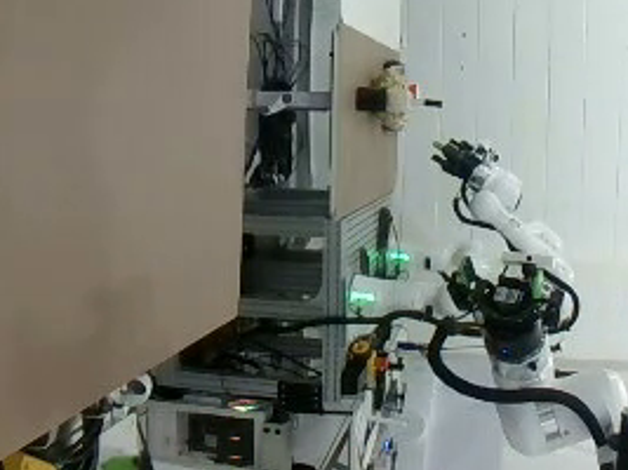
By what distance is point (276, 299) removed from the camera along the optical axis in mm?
2837

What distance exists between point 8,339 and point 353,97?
2.192m

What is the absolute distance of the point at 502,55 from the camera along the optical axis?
4.317m

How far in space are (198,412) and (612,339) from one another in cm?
234.1

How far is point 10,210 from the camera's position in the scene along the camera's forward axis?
64.0 cm

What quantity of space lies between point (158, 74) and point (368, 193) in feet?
7.138

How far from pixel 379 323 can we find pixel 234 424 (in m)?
0.758

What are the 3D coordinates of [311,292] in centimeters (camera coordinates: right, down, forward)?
(-1.0, 19.7, 290.0)

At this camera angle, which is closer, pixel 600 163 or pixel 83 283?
pixel 83 283

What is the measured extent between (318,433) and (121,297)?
95.83 inches

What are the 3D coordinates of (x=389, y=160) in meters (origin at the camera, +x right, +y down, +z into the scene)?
(0.298, -0.295, 3.366)

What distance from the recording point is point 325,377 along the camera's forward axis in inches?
106.26

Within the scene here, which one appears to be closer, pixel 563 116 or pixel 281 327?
pixel 281 327

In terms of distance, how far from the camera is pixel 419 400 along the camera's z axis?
2.878 m

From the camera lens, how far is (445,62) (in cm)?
440.6

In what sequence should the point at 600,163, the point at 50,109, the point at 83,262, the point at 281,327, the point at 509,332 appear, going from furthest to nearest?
the point at 600,163 → the point at 281,327 → the point at 509,332 → the point at 83,262 → the point at 50,109

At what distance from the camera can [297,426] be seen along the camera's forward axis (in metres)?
3.190

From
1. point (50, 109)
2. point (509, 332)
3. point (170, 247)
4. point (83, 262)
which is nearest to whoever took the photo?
point (50, 109)

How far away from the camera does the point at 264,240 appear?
126.66 inches

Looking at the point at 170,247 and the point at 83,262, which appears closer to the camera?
the point at 83,262

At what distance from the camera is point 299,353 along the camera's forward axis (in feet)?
9.791

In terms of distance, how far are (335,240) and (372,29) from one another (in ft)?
2.692

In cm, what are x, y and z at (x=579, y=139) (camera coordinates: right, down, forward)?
(137.7, -49.4, 424.3)
